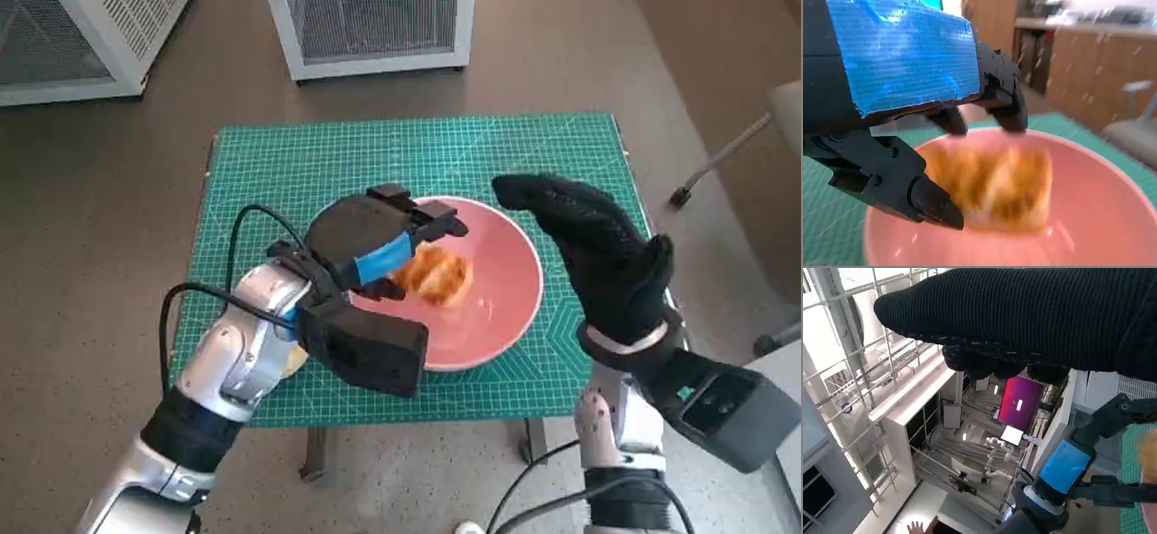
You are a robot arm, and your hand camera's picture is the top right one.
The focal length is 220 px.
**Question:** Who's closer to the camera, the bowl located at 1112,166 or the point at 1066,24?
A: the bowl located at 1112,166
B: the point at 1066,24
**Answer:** A: the bowl located at 1112,166

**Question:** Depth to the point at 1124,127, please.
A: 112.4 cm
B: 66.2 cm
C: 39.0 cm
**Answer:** A: 112.4 cm

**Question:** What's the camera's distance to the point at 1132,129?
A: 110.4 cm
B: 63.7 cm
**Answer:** A: 110.4 cm

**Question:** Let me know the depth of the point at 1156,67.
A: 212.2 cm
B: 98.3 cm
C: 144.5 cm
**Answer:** C: 144.5 cm

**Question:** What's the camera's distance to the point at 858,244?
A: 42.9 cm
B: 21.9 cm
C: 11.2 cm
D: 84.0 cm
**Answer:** B: 21.9 cm

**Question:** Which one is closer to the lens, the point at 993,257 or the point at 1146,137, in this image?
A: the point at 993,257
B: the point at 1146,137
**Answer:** A: the point at 993,257

